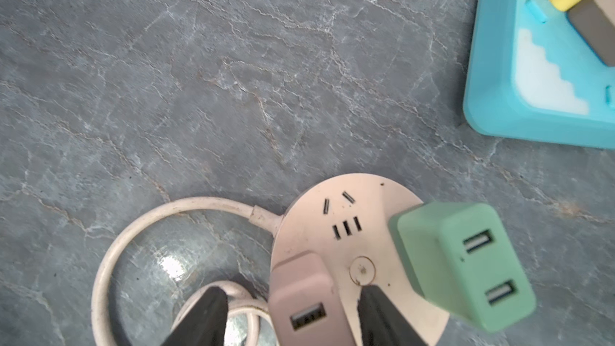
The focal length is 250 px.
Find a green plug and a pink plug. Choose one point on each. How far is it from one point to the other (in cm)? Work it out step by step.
Green plug: pixel (462, 266), depth ≈ 9.0 cm
Pink plug: pixel (309, 315), depth ≈ 8.7 cm
Offset across the image ≈ 5.8 cm
Depth offset = 9.0 − 8.7 = 0.3 cm
Total distance = √(offset across the image² + depth offset²) = √(5.8² + 0.3²) = 5.8 cm
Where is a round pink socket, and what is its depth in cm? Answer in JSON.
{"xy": [318, 225], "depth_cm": 13.6}
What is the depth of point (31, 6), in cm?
18.4
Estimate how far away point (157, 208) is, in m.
0.152
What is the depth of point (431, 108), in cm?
17.7
